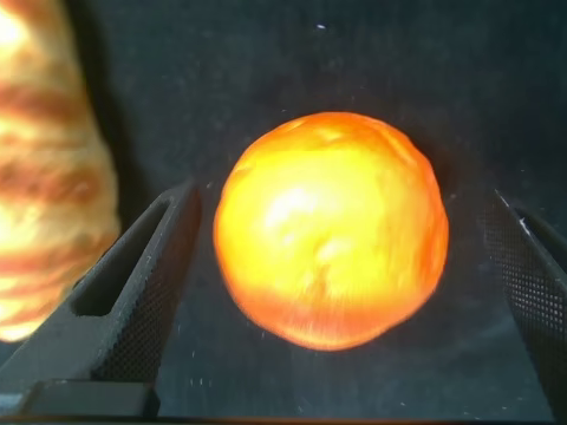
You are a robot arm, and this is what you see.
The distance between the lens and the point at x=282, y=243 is 9.1 cm.
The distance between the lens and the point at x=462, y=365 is 18.7 cm.
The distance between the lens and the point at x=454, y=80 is 13.5 cm.
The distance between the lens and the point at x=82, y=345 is 7.6 cm.
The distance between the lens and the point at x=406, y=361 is 18.9 cm.
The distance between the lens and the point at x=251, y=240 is 9.6 cm.
